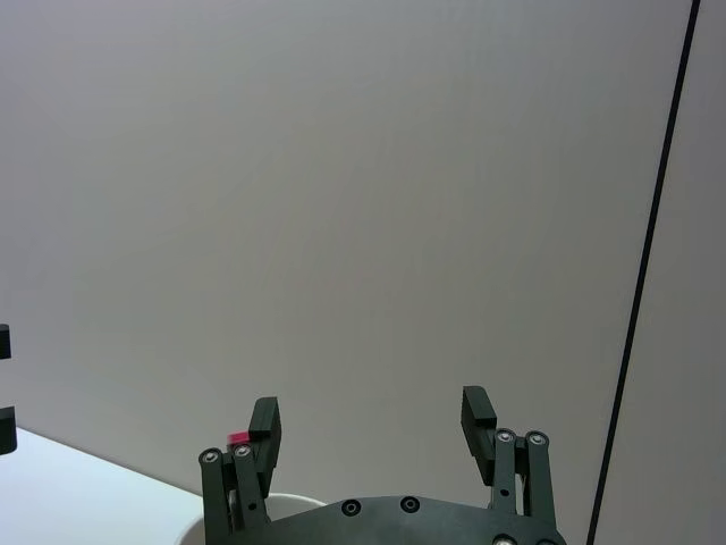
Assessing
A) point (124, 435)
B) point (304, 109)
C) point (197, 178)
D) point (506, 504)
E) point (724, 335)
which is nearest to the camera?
point (506, 504)

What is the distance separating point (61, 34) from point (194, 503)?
18.21 inches

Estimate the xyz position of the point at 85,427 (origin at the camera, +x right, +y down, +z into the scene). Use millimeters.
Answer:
(-284, 160, 459)

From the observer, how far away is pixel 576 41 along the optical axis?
283 millimetres

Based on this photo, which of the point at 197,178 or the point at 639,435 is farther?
the point at 197,178

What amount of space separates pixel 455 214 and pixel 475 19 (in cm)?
13.2

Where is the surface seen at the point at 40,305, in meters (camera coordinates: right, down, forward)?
(-0.339, 0.035, 0.469)

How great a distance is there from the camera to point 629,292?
0.286m

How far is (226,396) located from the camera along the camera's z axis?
15.71 inches

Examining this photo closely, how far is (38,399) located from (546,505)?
545mm

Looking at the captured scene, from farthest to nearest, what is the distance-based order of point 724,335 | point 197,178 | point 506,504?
point 197,178
point 724,335
point 506,504

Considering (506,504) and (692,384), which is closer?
(506,504)

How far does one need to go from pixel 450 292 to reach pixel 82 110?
1.290ft

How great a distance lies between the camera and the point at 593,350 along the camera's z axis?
0.971 feet

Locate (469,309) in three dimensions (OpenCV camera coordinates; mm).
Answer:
(78, 26, 322)

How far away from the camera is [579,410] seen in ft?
0.991

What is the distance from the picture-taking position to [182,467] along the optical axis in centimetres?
42.0

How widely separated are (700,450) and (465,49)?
0.303 metres

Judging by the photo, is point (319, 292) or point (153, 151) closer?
point (319, 292)

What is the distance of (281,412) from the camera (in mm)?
381

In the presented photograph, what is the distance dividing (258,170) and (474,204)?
17.9 centimetres

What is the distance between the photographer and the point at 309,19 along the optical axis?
0.346 metres

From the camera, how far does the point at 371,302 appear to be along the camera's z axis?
13.65 inches
